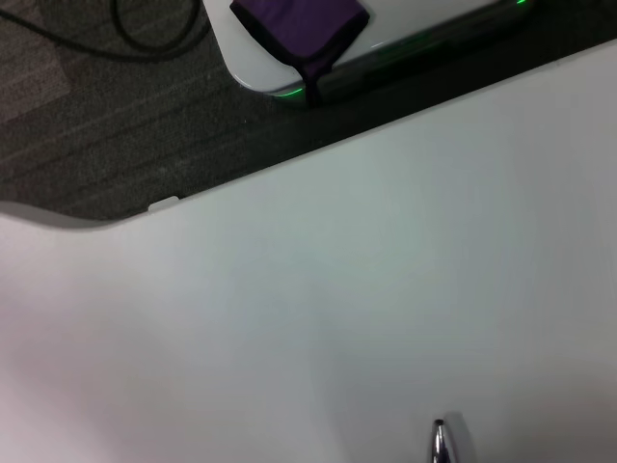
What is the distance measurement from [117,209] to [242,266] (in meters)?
0.925

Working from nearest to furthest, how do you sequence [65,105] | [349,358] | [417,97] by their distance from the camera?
[349,358] → [417,97] → [65,105]

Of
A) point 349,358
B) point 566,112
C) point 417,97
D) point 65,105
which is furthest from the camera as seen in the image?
point 65,105

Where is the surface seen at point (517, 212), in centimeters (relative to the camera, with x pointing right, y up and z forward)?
(6.1, 0.6, 16.8)

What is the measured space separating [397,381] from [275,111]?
0.834 m

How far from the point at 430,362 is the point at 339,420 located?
0.115 feet

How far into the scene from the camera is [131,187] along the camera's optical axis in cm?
105.0

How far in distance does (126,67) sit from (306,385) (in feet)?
3.102

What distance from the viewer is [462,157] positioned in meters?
0.168

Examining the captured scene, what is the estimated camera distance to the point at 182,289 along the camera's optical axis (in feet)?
0.629

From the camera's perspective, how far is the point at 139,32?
1006 mm

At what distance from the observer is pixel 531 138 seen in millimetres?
164

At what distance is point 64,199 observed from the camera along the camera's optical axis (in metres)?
1.076

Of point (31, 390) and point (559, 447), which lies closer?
point (559, 447)

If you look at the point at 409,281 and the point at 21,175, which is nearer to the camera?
the point at 409,281

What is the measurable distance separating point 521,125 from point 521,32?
0.761 metres

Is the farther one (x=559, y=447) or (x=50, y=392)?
(x=50, y=392)

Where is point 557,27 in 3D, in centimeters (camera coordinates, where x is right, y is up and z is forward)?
(36.4, 29.4, 84.5)

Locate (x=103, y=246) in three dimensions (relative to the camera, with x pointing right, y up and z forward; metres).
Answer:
(-0.065, -0.004, 0.194)

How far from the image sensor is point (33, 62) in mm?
1055

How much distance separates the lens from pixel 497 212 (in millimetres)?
169

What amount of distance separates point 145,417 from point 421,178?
123mm

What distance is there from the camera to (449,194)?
17.0 centimetres
